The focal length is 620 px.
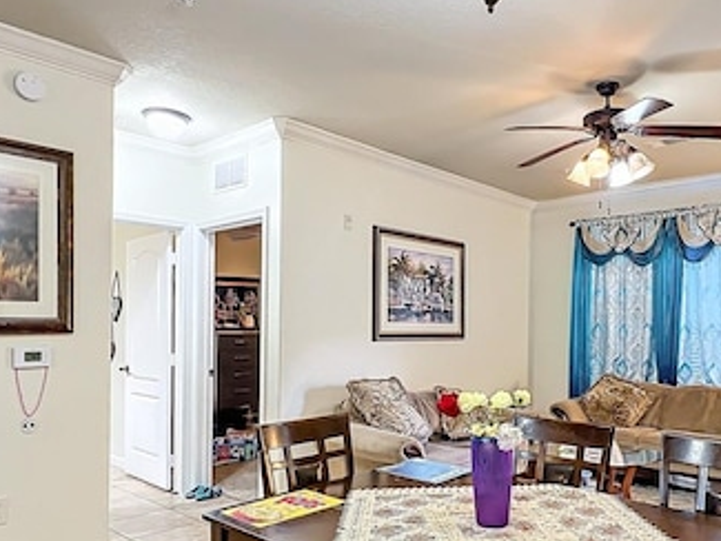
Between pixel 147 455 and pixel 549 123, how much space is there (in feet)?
12.9

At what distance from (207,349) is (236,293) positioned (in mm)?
2475

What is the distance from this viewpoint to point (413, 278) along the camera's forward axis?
5.06 meters

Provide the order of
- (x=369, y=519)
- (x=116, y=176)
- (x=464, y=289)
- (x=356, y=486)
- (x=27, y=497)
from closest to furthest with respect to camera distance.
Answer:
(x=369, y=519) < (x=356, y=486) < (x=27, y=497) < (x=116, y=176) < (x=464, y=289)

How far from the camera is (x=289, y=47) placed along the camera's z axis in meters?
3.16

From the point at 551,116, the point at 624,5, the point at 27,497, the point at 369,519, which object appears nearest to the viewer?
the point at 369,519

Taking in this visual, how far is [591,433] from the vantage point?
2125mm

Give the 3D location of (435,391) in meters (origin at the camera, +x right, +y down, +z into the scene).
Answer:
(0.64, 0.99, 4.92)

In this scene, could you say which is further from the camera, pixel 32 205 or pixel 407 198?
pixel 407 198

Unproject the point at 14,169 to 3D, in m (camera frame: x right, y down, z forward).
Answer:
(-1.53, -0.43, 3.16)

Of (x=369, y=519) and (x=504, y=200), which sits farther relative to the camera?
(x=504, y=200)

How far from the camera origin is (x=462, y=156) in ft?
15.9

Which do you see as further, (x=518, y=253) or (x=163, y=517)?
(x=518, y=253)

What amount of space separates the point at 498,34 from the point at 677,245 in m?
3.26

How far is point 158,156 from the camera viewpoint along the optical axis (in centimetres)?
479

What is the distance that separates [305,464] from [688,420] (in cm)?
375

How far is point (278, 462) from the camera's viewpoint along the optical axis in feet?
7.75

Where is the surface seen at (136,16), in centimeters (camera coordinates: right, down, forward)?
(-92, -107, 297)

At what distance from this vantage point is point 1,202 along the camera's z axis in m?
3.11

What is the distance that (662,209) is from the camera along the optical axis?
5.38m

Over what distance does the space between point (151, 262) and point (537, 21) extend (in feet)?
11.6

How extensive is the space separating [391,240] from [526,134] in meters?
1.31

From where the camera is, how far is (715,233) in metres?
4.91
